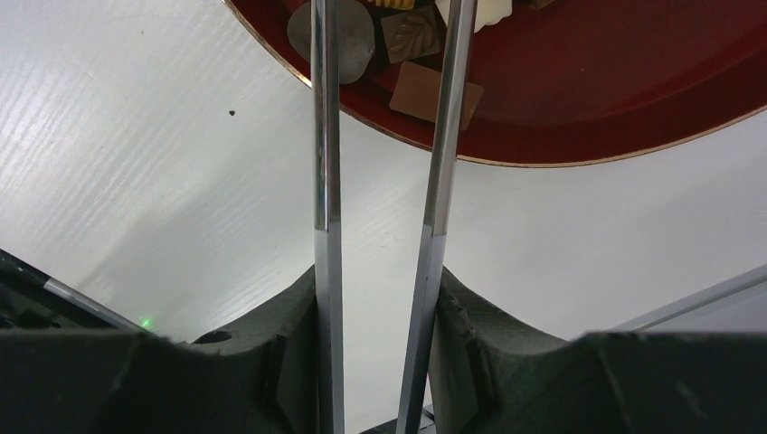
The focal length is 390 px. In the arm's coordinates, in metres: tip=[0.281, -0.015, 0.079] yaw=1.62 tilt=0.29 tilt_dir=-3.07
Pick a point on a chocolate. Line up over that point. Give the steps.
Chocolate: at (408, 27)
Going straight down, the gripper lands at: (379, 172)
Error right in the picture ~ 0.012 m
Error up in the picture ~ 0.075 m
Picture right, in the arm's axes = (cos(yaw), sin(yaw)) = (cos(1.62), sin(1.62)) = (-0.049, 0.999)
Picture up, in the arm's axes = (-sin(yaw), cos(yaw)) = (-0.999, -0.049)
Move = error right * picture right + error up * picture up = 0.012 * (-0.049, 0.999) + 0.075 * (-0.999, -0.049) = (-0.076, 0.008) m
New position = tip + move = (0.281, -0.015) + (-0.076, 0.008) = (0.205, -0.007) m
Length of the move = sqrt((-0.076)**2 + 0.008**2) = 0.076 m
Already lined up (within 0.02 m)? 0.076 >= 0.02, so no
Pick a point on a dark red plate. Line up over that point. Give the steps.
Dark red plate: at (613, 77)
Going straight down, the gripper lands at: (379, 172)
Error right in the picture ~ 0.105 m
Error up in the picture ~ 0.053 m
Picture right, in the arm's axes = (cos(yaw), sin(yaw)) = (cos(1.62), sin(1.62)) = (-0.049, 0.999)
Picture up, in the arm's axes = (-sin(yaw), cos(yaw)) = (-0.999, -0.049)
Move = error right * picture right + error up * picture up = 0.105 * (-0.049, 0.999) + 0.053 * (-0.999, -0.049) = (-0.058, 0.102) m
New position = tip + move = (0.281, -0.015) + (-0.058, 0.102) = (0.223, 0.087) m
Length of the move = sqrt((-0.058)**2 + 0.102**2) = 0.117 m
Already lined up (within 0.02 m)? 0.117 >= 0.02, so no
